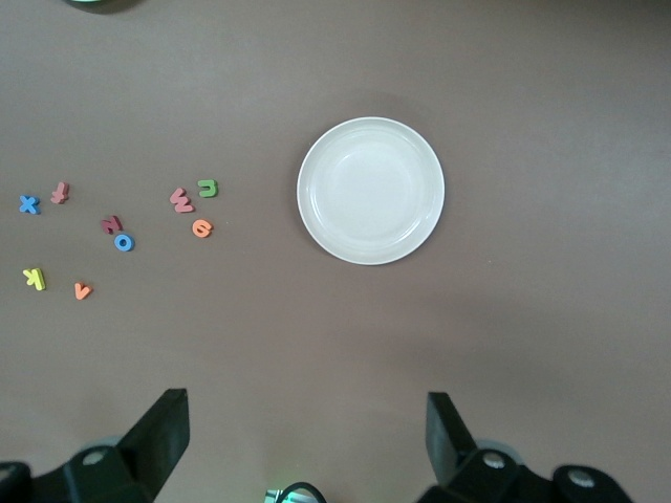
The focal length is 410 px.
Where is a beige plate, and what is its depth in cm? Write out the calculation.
Pixel: (370, 191)
Edges: (371, 116), (371, 265)
Size in the image = 265 − 116 = 149 px
Actual size ≈ 20.2 cm
Distance = focal length × actual size ÷ size in the image = 410 × 20.2 ÷ 149 = 55.6 cm
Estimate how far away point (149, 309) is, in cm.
62.4
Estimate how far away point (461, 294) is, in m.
0.597
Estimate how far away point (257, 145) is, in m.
0.566
